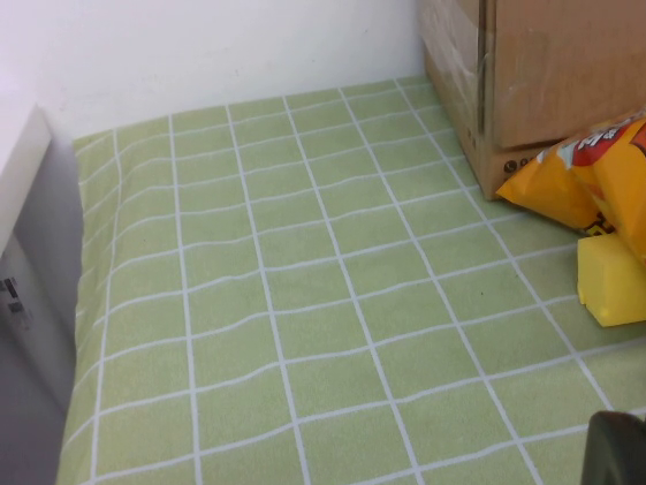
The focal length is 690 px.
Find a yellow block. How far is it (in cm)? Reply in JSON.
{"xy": [617, 288], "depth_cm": 35.2}
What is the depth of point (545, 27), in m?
0.38
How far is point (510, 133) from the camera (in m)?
0.42
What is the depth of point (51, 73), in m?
0.59
